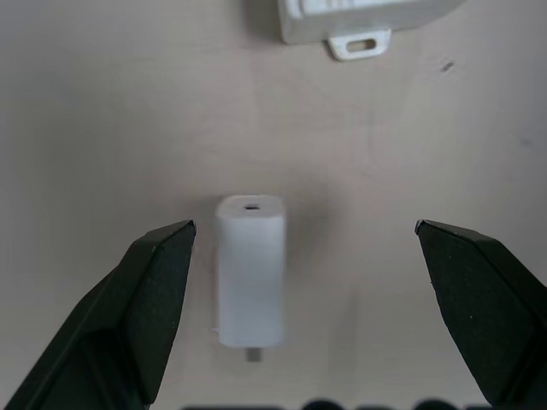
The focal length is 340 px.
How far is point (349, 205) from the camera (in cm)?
13.8
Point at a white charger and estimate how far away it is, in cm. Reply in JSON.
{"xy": [249, 270], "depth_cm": 10.9}
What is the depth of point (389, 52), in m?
0.124
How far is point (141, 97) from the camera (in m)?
0.126
